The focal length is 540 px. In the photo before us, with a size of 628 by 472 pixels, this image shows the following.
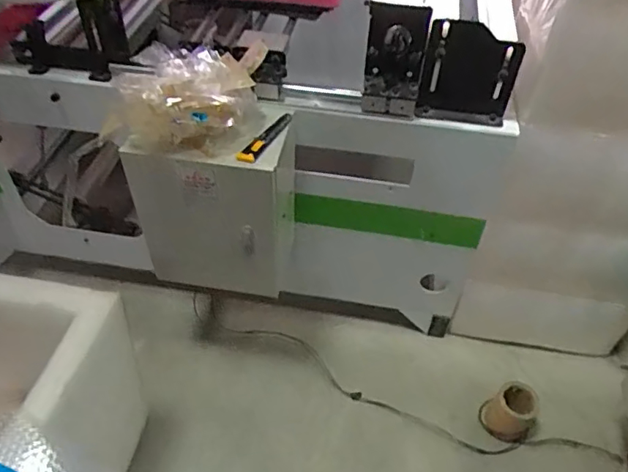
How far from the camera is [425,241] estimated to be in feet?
4.468

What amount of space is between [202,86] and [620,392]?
126.1 centimetres

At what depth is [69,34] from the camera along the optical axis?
1258 mm

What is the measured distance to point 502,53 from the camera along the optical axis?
39.94 inches

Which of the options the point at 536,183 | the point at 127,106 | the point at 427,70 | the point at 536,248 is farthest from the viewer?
the point at 536,248

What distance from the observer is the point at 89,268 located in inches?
66.90

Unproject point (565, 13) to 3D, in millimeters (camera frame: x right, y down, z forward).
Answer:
(439, -388, 948)

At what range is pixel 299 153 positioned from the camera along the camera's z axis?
1.215 metres

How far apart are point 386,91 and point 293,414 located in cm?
93.0

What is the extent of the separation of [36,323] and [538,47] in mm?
1055

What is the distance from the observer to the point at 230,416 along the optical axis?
1554 millimetres

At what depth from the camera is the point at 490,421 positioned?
141.7 centimetres

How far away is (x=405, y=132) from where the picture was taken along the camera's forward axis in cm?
113.4

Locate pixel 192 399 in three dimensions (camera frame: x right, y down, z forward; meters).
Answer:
(-0.353, 0.477, 1.583)

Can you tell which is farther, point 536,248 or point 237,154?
point 536,248

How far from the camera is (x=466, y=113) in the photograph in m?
1.107

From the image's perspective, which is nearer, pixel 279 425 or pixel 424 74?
pixel 424 74

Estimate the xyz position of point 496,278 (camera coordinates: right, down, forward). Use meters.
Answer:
(0.472, 0.109, 1.404)

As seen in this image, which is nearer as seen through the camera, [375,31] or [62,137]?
[375,31]

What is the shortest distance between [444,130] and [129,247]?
37.92 inches

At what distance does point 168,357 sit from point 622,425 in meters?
1.260

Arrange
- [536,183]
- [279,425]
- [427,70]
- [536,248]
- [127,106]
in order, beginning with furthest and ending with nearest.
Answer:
[279,425] → [536,248] → [536,183] → [427,70] → [127,106]

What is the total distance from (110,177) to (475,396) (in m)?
1.136
